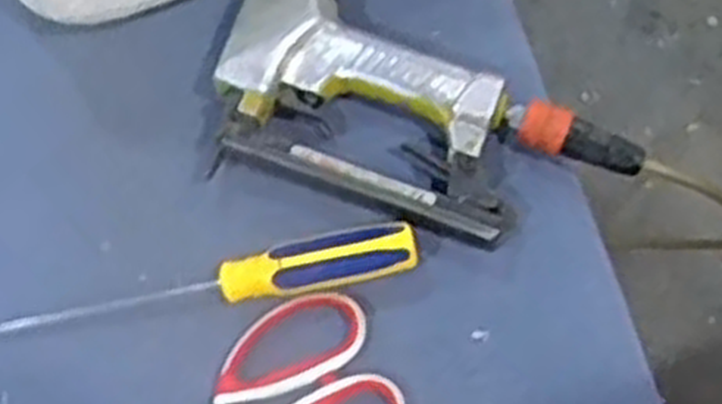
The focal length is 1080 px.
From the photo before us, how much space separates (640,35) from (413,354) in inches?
37.20

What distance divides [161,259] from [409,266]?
148mm

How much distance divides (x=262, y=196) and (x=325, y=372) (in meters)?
0.111

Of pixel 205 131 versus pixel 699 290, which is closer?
pixel 205 131

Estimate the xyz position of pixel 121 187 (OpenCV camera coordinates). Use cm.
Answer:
(-14.6, -0.9, 66.2)

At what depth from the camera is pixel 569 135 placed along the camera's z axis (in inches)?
24.77

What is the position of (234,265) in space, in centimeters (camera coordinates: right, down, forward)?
(-7.3, 3.6, 62.6)

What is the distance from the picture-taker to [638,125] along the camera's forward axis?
1.426 metres

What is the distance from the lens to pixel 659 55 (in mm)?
1436

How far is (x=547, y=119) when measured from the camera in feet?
2.063

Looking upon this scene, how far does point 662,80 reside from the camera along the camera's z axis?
143.0cm

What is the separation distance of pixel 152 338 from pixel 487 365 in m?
0.194

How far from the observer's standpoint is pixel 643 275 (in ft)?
4.368

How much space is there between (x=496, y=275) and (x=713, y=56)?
3.041 ft

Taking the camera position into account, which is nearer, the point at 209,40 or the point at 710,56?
the point at 209,40

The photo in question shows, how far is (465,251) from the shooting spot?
63.6cm

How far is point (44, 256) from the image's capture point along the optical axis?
0.660 m

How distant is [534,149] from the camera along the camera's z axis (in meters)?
0.643

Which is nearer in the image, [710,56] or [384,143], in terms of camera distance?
[384,143]

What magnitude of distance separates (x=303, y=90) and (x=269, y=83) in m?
0.021

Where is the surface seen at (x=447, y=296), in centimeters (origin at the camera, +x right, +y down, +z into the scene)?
(5.1, 5.5, 62.8)
